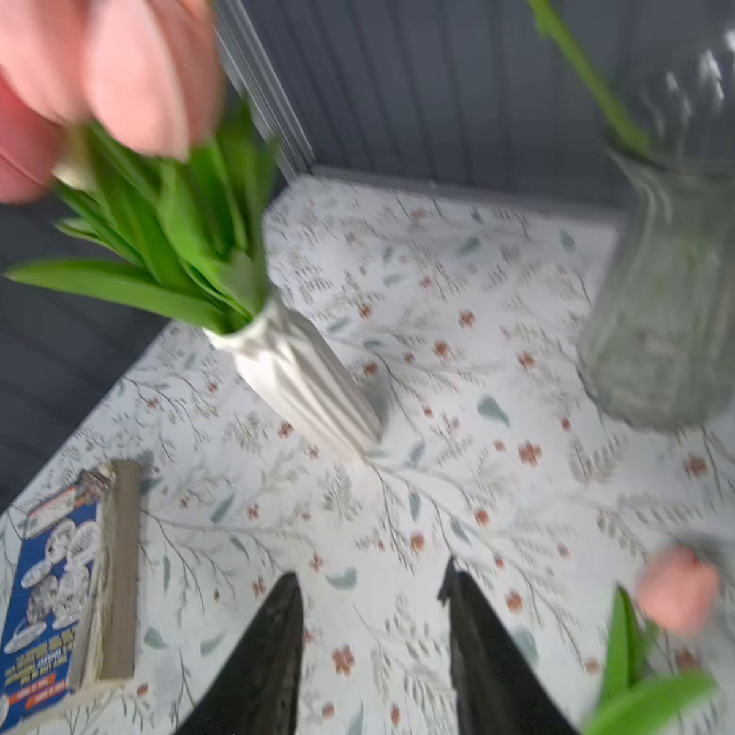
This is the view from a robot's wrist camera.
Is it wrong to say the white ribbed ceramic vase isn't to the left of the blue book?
No
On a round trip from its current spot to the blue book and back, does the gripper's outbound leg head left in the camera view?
Yes
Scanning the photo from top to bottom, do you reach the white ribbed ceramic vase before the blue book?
Yes
